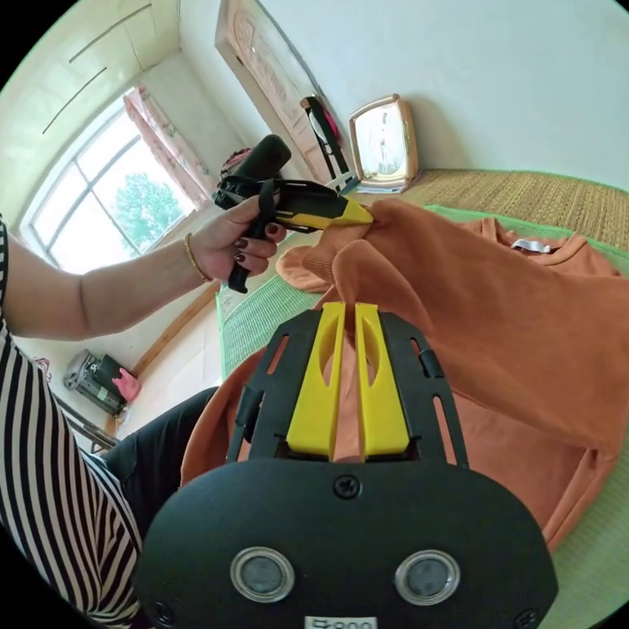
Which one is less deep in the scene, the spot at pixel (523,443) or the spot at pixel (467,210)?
the spot at pixel (523,443)
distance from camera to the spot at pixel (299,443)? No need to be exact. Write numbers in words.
six centimetres
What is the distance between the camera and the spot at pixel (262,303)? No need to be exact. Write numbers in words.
seventy centimetres
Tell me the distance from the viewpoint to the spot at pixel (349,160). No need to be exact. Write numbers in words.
one hundred three centimetres
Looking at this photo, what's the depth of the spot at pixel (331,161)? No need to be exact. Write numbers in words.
one hundred thirteen centimetres
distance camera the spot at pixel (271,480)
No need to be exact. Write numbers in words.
five centimetres
